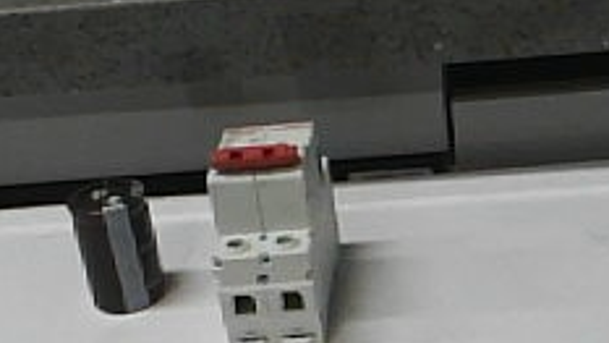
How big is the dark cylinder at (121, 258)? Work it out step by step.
Actual span ~ 5.2 cm
Edges: (101, 181), (135, 310)
Apparent span = sqrt((135 - 101)**2 + (310 - 181)**2) = 133 px
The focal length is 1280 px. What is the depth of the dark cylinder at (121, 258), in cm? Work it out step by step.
Depth = focal length * actual span / apparent span = 1280 * 5.2 / 133 = 50.0 cm
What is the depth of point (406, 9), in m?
0.53
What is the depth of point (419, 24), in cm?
53.2
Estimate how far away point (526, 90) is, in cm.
56.9
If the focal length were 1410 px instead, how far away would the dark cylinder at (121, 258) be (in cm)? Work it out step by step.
Depth = focal length * actual span / apparent span = 1410 * 5.2 / 133 = 55.1 cm
